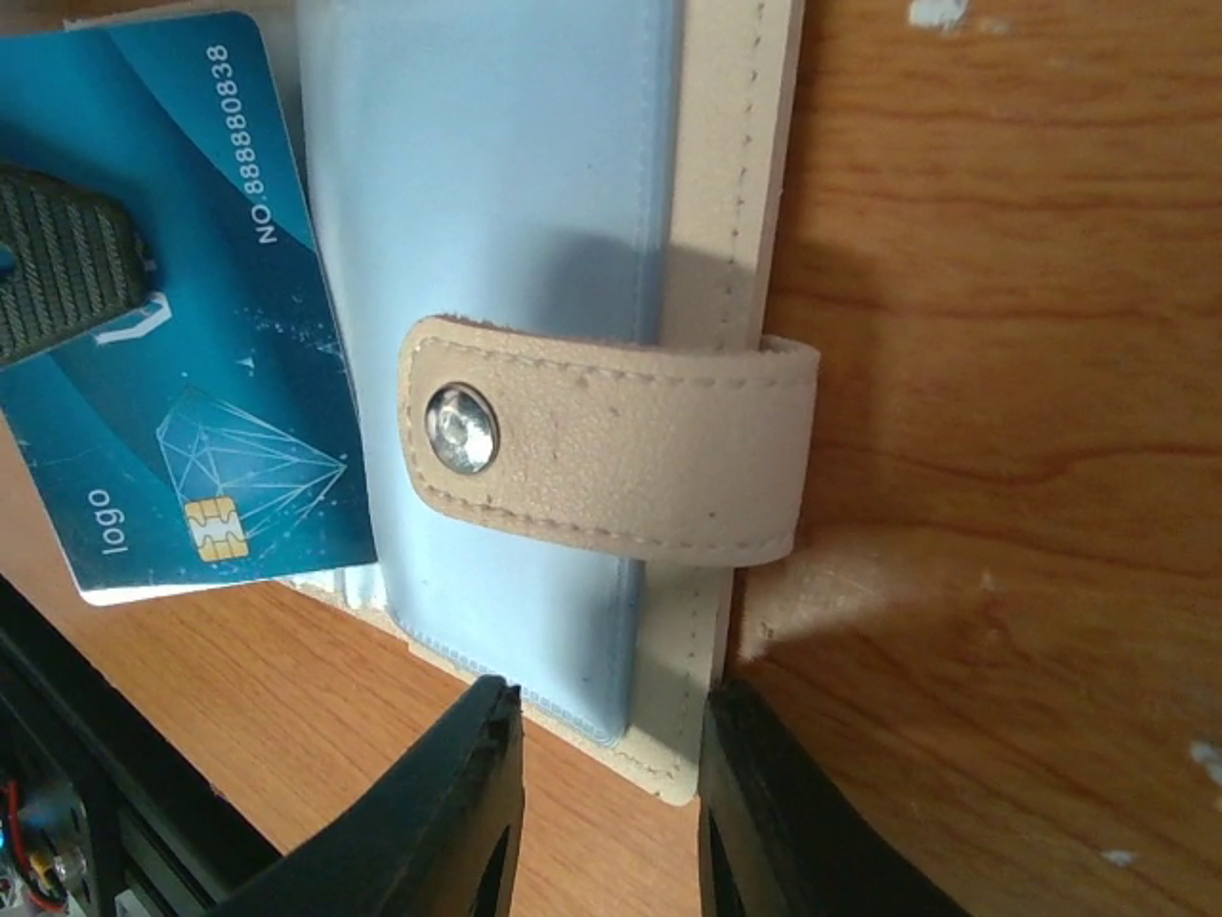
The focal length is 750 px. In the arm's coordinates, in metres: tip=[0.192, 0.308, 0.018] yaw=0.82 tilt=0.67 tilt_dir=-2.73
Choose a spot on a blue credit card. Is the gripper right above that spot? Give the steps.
Blue credit card: at (188, 438)
Spot straight below the gripper: (630, 702)
Error right in the picture ≈ -0.070 m
Error up in the picture ≈ 0.031 m
Picture right, in the arm's axes = (cos(yaw), sin(yaw)) = (cos(0.82), sin(0.82)) = (0.682, 0.731)
Picture up, in the arm's axes = (-sin(yaw), cos(yaw)) = (-0.731, 0.682)
Move = error right * picture right + error up * picture up = -0.070 * (0.682, 0.731) + 0.031 * (-0.731, 0.682) = (-0.070, -0.030) m
Goal = tip + move = (0.192, 0.308) + (-0.070, -0.030) = (0.122, 0.278) m
Distance to move = sqrt((-0.070)^2 + (-0.030)^2) = 0.076 m
Lined up (within 0.02 m)? 0.076 >= 0.02, so no
